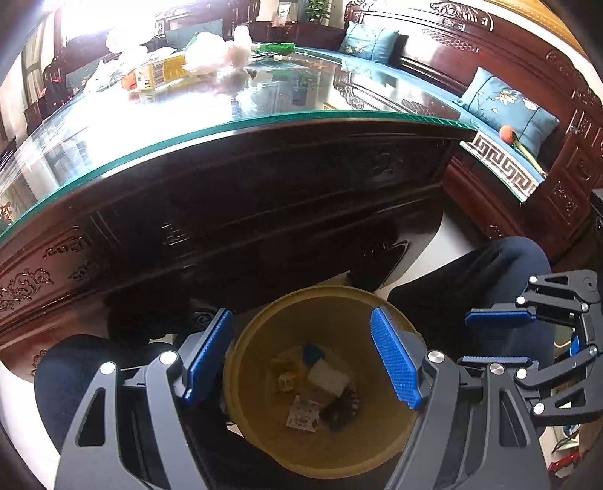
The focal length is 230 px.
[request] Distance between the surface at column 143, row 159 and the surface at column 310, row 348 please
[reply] It's about 49cm.
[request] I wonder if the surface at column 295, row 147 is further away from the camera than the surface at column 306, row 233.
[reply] Nope.
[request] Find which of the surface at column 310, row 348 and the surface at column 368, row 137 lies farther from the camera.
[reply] The surface at column 310, row 348, it's more distant.
